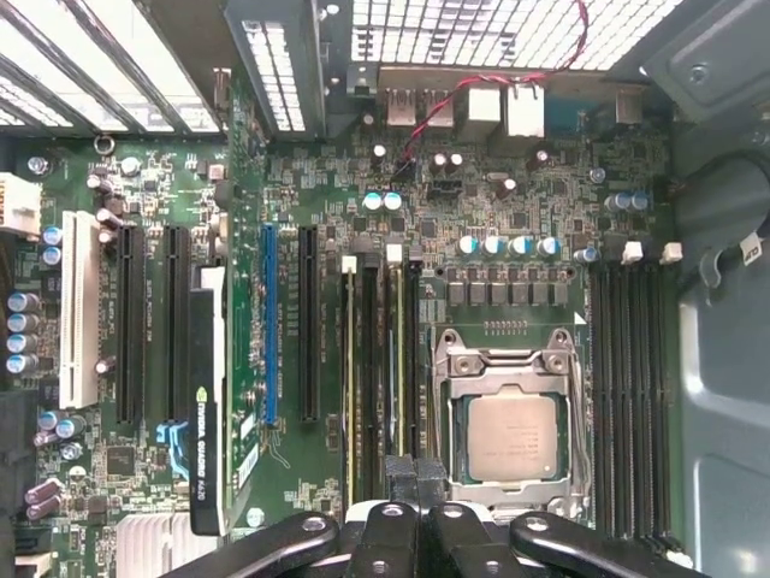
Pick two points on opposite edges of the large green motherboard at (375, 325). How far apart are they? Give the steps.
Real size ≈ 27.7 cm
Opposite edges: (101, 328), (670, 323)
Apparent size = √((670 - 101)² + (328 - 323)²) = 569 px
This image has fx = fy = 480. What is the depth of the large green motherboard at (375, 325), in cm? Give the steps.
Distance from the camera = focal length · real size / apparent size = 480 · 27.7 / 569 = 23.4 cm
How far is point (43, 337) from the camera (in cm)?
21.5
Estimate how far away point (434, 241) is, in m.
0.234
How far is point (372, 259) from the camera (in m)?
0.213
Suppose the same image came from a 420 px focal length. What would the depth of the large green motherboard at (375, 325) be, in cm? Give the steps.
Distance from the camera = focal length · real size / apparent size = 420 · 27.7 / 569 = 20.4 cm
